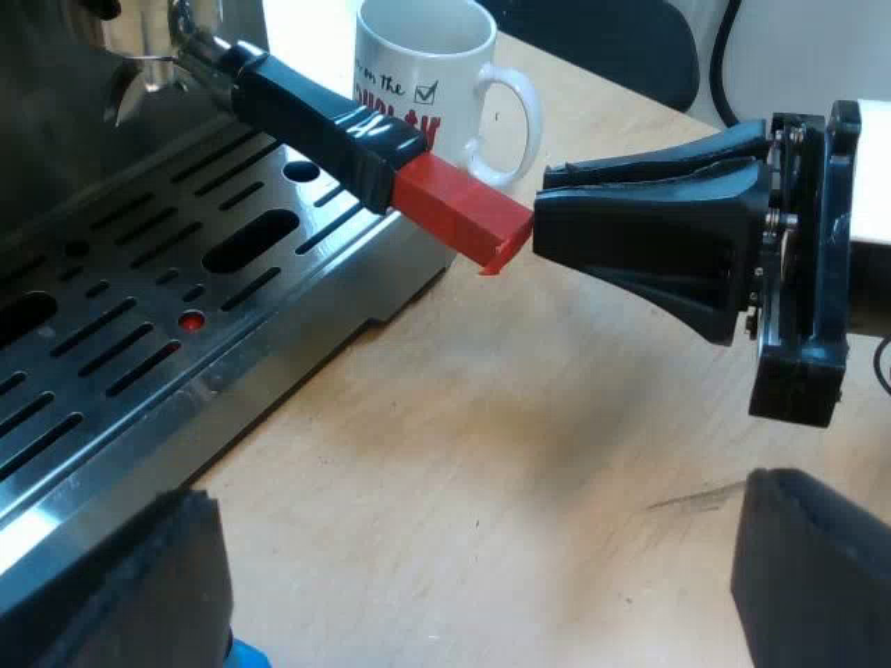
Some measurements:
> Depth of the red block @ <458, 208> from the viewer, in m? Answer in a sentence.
Looking through the camera, the red block @ <458, 208> is about 0.274 meters away.
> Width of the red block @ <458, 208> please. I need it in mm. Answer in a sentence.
To fit around the red block @ <458, 208>, the fingers should spread 24 millimeters.
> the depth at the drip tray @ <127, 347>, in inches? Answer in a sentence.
The depth of the drip tray @ <127, 347> is 13.7 inches.
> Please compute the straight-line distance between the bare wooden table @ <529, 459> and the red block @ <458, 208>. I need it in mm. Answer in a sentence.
The vector from the bare wooden table @ <529, 459> to the red block @ <458, 208> has a length of 168 millimeters.
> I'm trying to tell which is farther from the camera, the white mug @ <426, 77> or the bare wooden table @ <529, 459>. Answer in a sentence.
Given the white mug @ <426, 77> and the bare wooden table @ <529, 459>, the farther one from the lens is the white mug.
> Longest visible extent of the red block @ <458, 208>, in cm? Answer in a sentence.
The true length of the red block @ <458, 208>, not its pixel size, is 4.8 centimeters.
